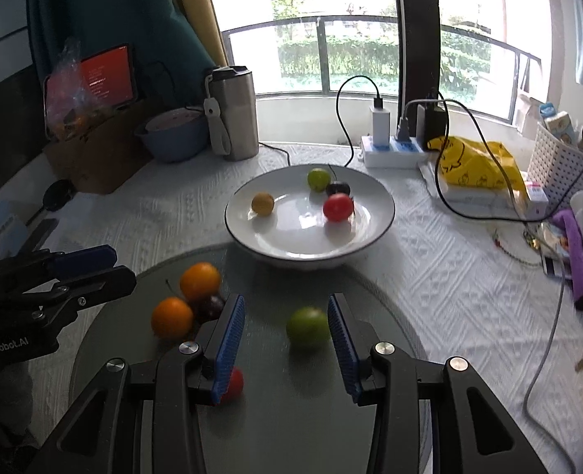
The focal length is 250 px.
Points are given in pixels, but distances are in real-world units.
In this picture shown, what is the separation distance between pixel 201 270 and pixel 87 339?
6.11 inches

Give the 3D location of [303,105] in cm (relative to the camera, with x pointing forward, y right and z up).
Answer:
(170.9, 9.0, 97.8)

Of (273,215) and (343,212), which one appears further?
(273,215)

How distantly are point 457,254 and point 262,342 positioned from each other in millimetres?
206

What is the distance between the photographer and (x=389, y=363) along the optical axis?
7.1cm

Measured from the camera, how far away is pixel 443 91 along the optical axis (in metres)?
1.38

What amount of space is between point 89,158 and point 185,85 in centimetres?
28.0

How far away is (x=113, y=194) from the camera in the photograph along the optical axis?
391mm

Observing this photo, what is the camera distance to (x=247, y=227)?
268 mm

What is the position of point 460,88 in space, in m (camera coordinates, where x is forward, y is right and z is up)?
(1.315, 1.250, 1.075)

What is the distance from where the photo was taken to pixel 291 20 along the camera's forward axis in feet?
4.33

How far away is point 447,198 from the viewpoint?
273 millimetres

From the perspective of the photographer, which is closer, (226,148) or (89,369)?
(89,369)

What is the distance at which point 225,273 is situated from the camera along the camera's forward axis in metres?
0.24

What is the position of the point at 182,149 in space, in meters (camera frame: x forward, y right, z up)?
(0.424, -0.202, 0.163)

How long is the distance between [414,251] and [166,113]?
52.5cm

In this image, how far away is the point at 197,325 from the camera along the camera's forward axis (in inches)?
7.57

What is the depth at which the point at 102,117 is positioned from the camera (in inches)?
13.48

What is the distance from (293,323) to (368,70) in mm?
1880

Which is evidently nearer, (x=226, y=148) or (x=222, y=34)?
(x=226, y=148)

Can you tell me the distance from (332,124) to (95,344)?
1866 millimetres

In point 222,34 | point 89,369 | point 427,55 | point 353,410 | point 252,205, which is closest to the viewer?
point 353,410

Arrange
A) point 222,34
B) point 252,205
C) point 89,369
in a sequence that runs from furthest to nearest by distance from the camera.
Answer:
point 222,34, point 252,205, point 89,369
